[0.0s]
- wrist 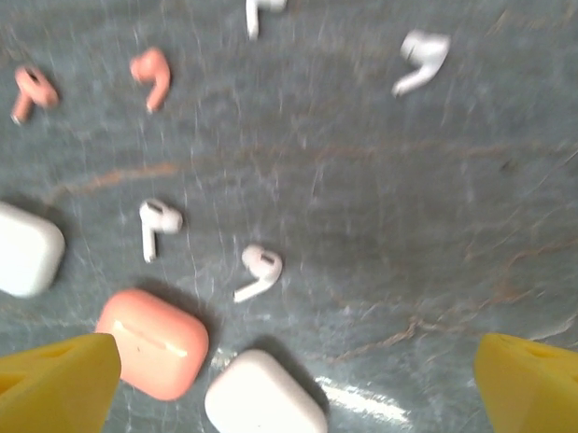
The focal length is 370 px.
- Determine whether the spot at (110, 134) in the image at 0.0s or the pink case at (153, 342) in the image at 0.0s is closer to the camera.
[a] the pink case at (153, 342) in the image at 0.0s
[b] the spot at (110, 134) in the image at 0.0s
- a
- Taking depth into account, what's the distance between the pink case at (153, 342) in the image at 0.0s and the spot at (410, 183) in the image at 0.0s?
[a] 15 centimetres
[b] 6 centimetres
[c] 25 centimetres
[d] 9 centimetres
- a
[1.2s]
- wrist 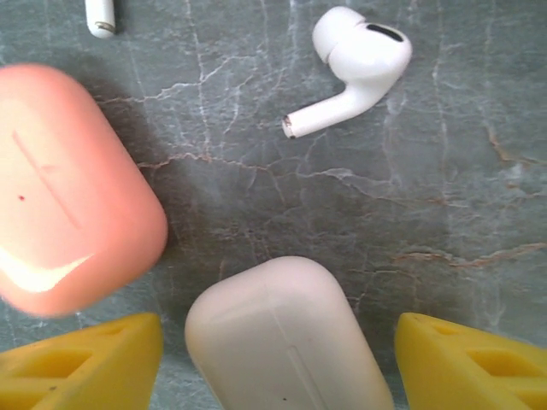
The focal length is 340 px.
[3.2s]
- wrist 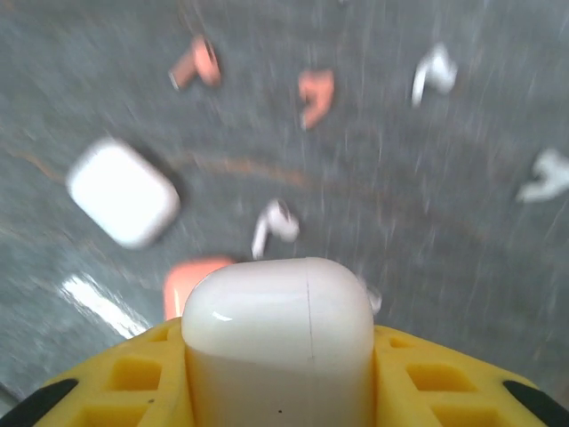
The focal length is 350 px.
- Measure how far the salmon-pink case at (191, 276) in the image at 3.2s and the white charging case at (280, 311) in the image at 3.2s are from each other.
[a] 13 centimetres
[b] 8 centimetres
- a
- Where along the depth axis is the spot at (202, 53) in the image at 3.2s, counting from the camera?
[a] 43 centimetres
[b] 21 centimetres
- b
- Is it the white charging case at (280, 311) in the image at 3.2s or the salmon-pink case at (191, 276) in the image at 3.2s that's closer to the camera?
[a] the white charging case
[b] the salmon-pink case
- a
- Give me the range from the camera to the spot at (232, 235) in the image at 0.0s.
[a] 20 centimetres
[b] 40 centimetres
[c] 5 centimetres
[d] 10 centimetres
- a
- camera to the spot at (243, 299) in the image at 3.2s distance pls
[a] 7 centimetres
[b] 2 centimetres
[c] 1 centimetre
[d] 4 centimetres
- a
